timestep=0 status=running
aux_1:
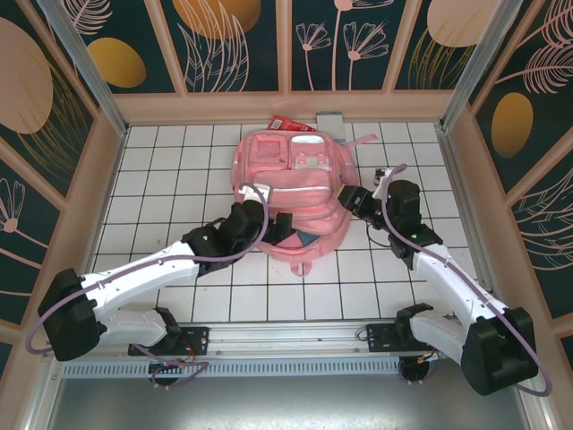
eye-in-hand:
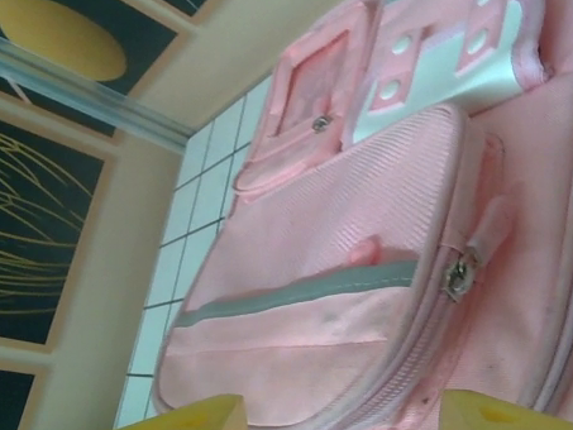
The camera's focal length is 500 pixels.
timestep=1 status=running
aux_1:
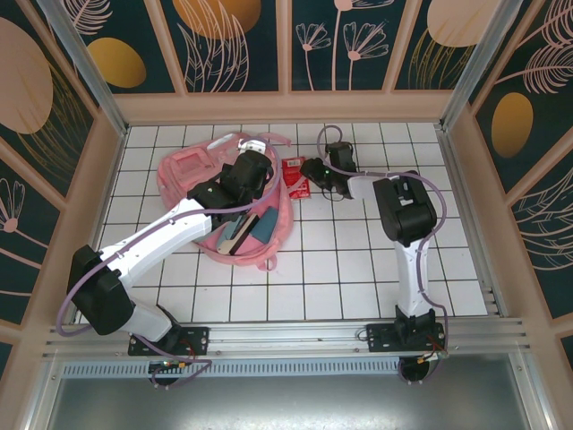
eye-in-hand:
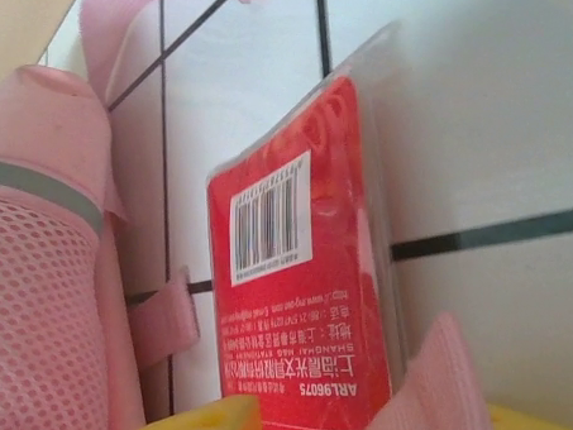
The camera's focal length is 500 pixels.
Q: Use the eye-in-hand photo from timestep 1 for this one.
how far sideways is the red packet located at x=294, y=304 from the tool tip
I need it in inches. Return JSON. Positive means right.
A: {"right_in": -0.4}
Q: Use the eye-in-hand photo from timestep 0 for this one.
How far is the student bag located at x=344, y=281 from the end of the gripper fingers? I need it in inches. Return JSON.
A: {"estimate_in": 3.4}
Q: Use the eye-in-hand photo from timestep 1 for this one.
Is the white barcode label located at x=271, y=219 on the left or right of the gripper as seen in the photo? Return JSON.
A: {"estimate": "left"}
